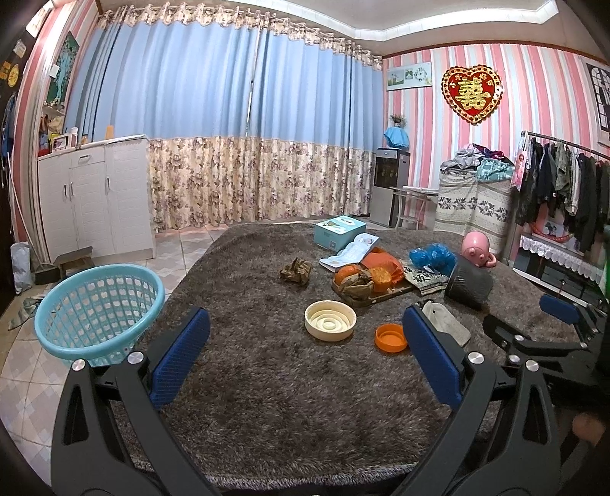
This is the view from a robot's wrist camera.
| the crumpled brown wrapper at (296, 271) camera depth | 1.1 feet |
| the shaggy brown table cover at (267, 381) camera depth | 0.6 feet |
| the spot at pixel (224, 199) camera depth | 7.7 feet |
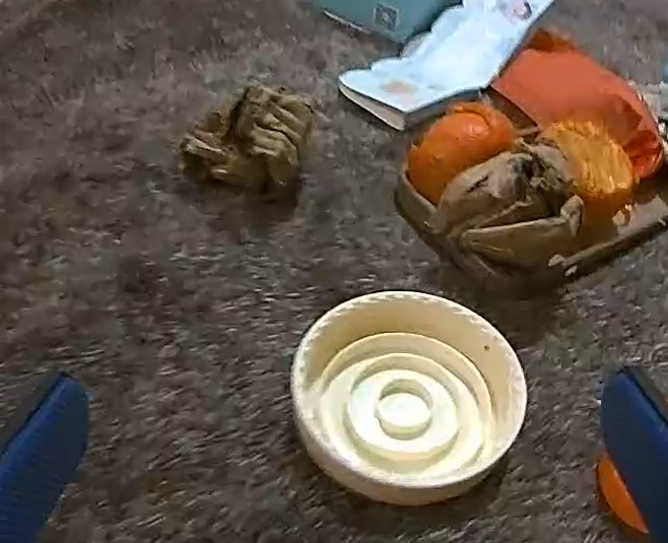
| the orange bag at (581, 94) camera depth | 0.9 feet |
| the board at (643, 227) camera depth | 0.8 feet |
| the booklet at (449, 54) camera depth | 1.1 feet |
